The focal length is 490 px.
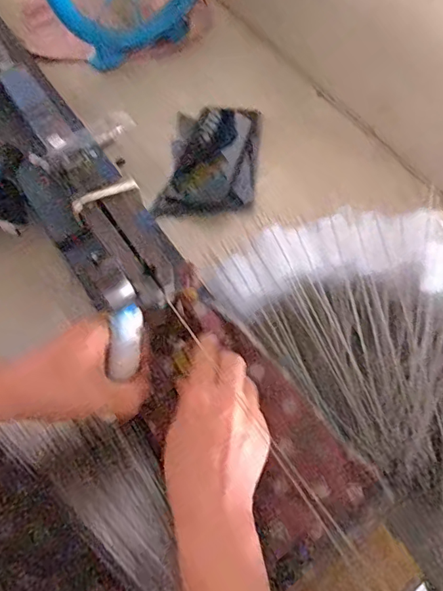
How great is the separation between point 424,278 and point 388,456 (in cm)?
15.9

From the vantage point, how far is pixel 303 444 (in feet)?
1.356

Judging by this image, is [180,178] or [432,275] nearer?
[432,275]

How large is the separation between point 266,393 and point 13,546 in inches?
9.40

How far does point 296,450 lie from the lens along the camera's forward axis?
412 millimetres

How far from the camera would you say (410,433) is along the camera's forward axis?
436mm

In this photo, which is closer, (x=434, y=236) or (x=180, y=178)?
(x=434, y=236)

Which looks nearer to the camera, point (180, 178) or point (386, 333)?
point (386, 333)

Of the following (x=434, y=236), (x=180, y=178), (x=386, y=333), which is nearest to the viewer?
(x=434, y=236)

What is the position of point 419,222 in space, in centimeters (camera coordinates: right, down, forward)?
(15.9, -6.1, 38.9)

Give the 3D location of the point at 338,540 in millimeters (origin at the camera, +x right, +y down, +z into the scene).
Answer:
(87, 175, 395)

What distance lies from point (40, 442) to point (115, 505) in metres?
0.087

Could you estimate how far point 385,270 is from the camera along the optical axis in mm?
426

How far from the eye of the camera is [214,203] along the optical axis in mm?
576

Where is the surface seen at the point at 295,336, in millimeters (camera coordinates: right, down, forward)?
(68, 33, 467)

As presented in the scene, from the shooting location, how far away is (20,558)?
0.427 metres

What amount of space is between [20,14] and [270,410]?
709 mm

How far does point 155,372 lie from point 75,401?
0.081 meters

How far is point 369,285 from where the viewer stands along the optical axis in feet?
1.426

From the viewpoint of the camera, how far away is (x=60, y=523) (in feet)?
1.450

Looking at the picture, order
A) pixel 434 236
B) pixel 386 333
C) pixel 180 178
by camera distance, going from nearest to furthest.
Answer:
pixel 434 236
pixel 386 333
pixel 180 178

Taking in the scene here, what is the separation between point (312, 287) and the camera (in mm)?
454

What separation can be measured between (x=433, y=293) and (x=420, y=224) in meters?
0.055
